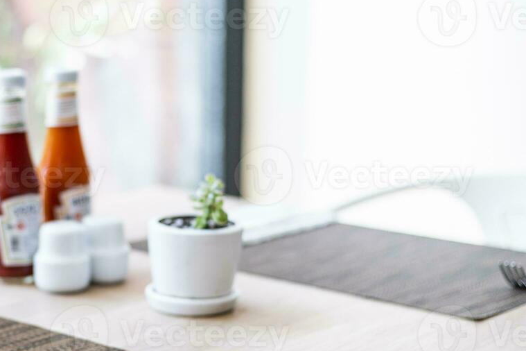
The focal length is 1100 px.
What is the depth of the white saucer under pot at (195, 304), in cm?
112.7
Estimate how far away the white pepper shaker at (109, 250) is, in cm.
123.3
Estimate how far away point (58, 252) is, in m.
1.195
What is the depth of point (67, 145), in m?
1.266
